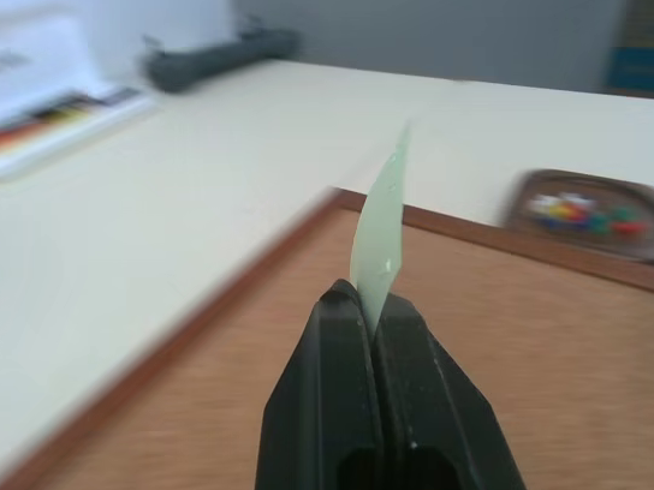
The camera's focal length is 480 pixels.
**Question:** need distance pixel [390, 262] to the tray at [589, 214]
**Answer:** approx. 25.8 centimeters

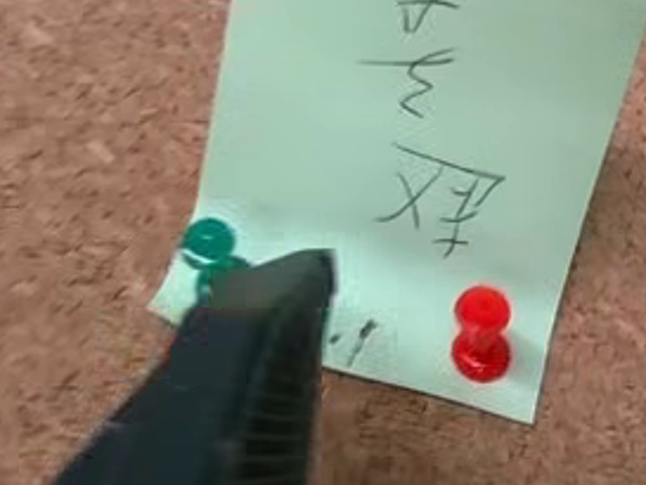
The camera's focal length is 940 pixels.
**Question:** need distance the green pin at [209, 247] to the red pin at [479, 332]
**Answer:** approx. 3.4 centimeters

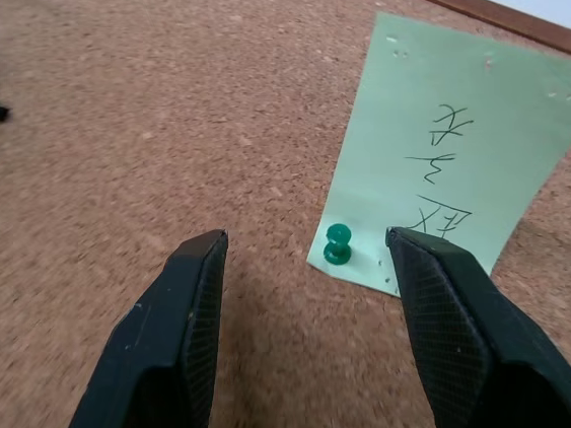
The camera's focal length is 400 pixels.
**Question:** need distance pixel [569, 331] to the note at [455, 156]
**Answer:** approx. 5.6 centimeters

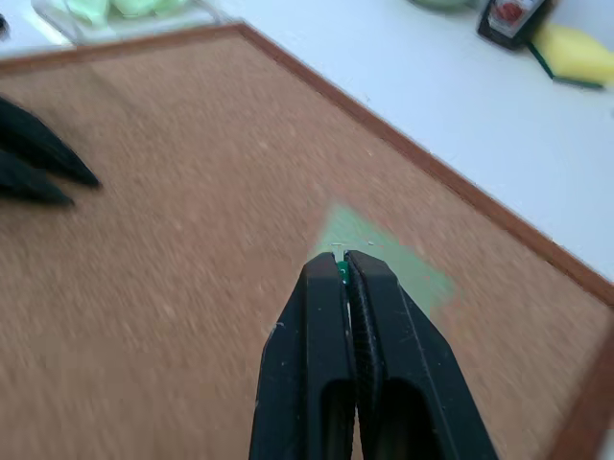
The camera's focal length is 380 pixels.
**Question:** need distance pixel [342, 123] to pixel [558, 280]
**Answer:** approx. 17.4 centimeters

